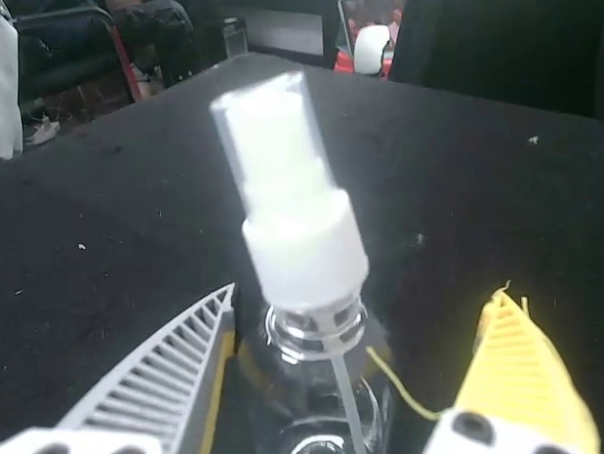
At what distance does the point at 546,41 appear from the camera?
0.484 metres

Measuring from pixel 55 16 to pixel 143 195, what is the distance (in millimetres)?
1504

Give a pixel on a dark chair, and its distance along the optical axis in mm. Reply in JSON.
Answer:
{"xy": [68, 34], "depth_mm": 1505}

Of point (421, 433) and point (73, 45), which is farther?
point (73, 45)

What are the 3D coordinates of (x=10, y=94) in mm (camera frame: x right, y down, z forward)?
(-941, -428, 1405)

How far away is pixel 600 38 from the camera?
1.479 ft

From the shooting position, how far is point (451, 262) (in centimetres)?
24.5

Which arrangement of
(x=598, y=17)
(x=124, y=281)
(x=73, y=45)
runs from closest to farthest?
1. (x=124, y=281)
2. (x=598, y=17)
3. (x=73, y=45)

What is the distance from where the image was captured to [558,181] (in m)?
0.296

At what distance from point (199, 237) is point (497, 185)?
0.639 feet

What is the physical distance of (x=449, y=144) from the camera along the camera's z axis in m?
0.336

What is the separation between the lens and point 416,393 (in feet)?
0.618

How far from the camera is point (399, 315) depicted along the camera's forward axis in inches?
8.65

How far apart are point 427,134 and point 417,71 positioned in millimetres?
299

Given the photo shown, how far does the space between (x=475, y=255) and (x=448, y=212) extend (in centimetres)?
3.9

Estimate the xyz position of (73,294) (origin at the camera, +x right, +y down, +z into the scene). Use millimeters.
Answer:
(-123, 36, 239)

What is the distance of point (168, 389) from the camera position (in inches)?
3.55

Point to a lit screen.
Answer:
(365, 10)

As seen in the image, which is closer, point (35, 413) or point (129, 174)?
point (35, 413)
